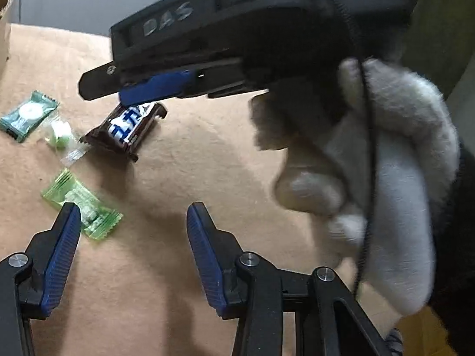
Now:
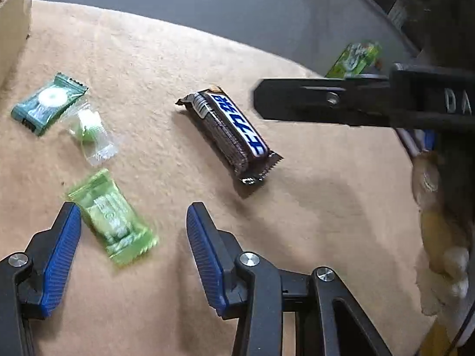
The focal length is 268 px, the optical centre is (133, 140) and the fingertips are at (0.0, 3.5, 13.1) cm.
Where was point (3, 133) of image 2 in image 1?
out of view
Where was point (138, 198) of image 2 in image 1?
[103, 190]
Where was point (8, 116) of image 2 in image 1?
out of view
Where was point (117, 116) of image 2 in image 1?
[83, 126]
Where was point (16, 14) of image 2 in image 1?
[0, 41]
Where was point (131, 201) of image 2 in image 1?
[97, 193]
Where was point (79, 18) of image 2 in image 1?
[51, 41]
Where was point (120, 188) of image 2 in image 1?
[88, 183]
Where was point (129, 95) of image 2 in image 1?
[94, 108]
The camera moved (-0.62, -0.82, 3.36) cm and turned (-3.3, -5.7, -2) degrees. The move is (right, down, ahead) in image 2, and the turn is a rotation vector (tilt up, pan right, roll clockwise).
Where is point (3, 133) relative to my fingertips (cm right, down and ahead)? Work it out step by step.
Same point in image 1: out of view, so can't triangulate
Depth ≈ 13.9 cm
Right of the camera ≈ -7.4 cm
Down from the camera ≈ -0.4 cm
Offset = (right, down, depth) - fingertips = (-7.4, -0.4, 13.9) - (0.0, 3.5, 13.1) = (-7.4, -3.9, 0.8) cm
Between the fingers? no
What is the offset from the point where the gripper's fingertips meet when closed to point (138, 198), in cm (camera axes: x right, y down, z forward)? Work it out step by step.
Same point in image 1: (103, 190)
Lens distortion: small
With the camera's turn undone = (103, 190) rotated by (3.3, 5.7, 2) degrees = (129, 173)
Disparity in y = 173 - 198 = -25 px
Pixels from centre = 173 - 140 = 33 px
Depth = (focal length * move down - pixels from centre * move ahead) / disparity = (268 * (-0.82) - 33 * 3.36) / (-25) = (-219.76 - 110.88) / (-25) = -330.64 / (-25) = 13.2 cm
Right of the camera = (x - centre x) * depth / focal length = (138 - 133) * 13.2 / 268 = 0.2 cm
Down from the camera = (y - centre y) * depth / focal length = (198 - 140) * 13.2 / 268 = 2.9 cm
Offset = (right, down, depth) - fingertips = (0.2, 2.9, 13.2) - (0.0, 3.5, 13.1) = (0.2, -0.6, 0.1) cm
Between the fingers? yes
